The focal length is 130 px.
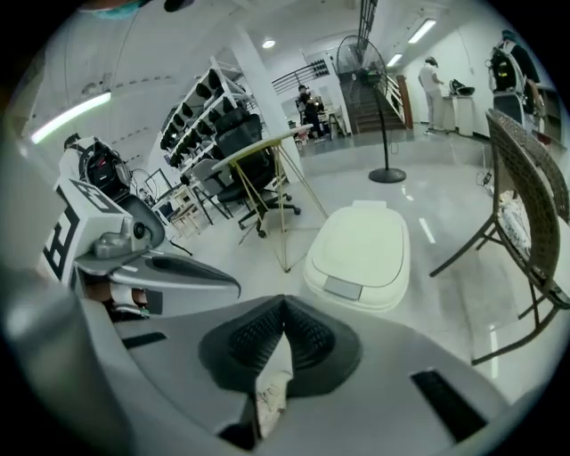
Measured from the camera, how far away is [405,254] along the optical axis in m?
0.211

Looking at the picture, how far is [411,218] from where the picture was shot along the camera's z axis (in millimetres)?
727

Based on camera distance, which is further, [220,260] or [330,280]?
[220,260]

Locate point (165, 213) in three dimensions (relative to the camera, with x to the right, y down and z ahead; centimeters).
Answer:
(-257.0, -29.5, 224.9)

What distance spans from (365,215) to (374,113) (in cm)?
383.8

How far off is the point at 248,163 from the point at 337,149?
4.172 ft

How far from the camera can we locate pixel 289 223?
1162mm

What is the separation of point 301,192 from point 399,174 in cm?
110.7

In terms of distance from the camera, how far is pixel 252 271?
34.58 inches

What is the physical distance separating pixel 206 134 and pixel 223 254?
1546 mm

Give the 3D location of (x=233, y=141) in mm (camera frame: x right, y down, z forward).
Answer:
(-523, -836, 1127)

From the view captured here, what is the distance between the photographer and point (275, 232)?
1.134 meters

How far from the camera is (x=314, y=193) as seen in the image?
4.736 ft

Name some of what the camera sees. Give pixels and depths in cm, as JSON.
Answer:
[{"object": "bin", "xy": [362, 254], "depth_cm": 24.8}]

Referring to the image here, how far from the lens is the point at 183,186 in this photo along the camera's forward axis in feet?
7.043

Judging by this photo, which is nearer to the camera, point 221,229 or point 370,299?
point 370,299

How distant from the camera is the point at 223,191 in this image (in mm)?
1046

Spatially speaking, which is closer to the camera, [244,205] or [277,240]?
[277,240]
